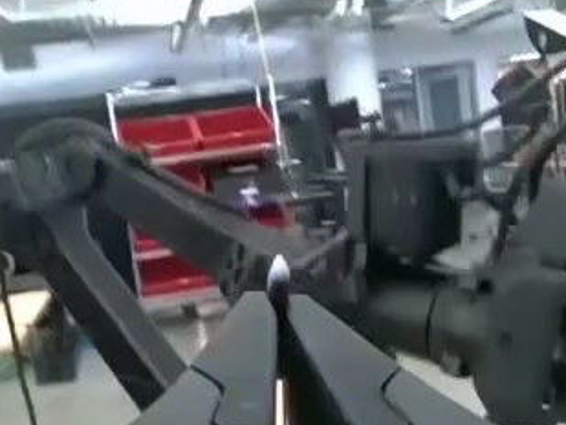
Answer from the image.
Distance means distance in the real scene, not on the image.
From the point at (x=405, y=39) to the point at (x=515, y=253) it is 16 ft.
From the point at (x=431, y=352) to the point at (x=319, y=28) it is 15 ft.
From the point at (x=306, y=103) to the point at (x=425, y=337) it is 15 ft.
The picture puts the point at (x=261, y=169) at a depth of 15 ft.
The point at (x=319, y=28) has a depth from the camera of 16 ft.
